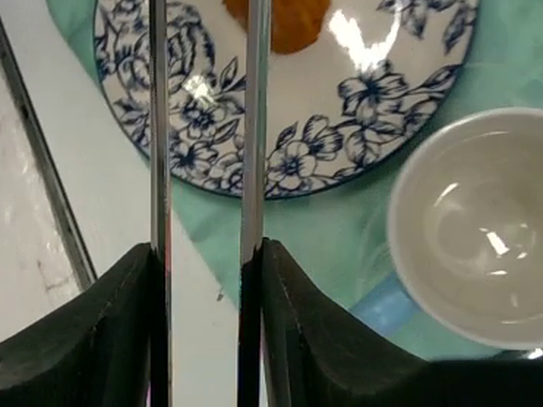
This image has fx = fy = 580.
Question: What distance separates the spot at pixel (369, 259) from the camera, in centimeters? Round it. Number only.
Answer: 31

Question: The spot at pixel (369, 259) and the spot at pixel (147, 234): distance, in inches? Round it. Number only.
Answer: 5

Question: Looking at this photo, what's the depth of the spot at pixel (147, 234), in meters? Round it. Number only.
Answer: 0.34

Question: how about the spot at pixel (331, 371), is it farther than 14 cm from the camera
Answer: nope

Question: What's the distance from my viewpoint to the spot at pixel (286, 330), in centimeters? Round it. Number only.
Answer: 9

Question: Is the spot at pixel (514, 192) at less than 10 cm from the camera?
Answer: nope

